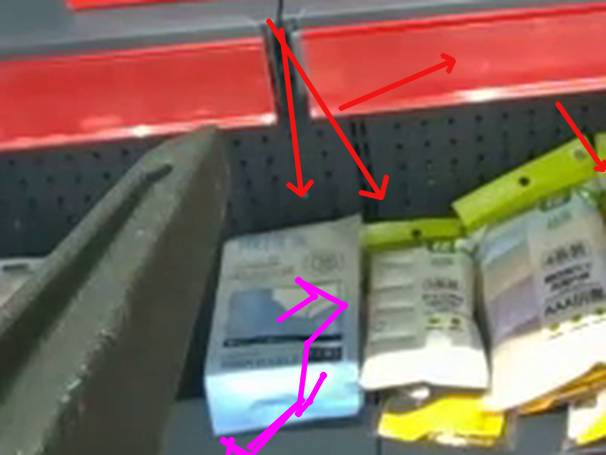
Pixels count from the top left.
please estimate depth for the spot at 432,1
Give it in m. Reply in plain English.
0.424 metres.

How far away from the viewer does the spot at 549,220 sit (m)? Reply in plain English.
Somewhere near 0.771 metres.

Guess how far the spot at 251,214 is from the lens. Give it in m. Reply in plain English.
The camera is 0.884 metres from the spot at 251,214.

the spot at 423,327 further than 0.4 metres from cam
Yes

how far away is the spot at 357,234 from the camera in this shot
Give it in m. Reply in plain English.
Around 0.844 metres.

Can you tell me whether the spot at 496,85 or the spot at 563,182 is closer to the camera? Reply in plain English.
Looks like the spot at 496,85.

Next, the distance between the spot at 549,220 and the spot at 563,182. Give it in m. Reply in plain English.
0.048 metres or so.

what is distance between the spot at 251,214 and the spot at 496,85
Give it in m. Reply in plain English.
The distance is about 0.476 metres.

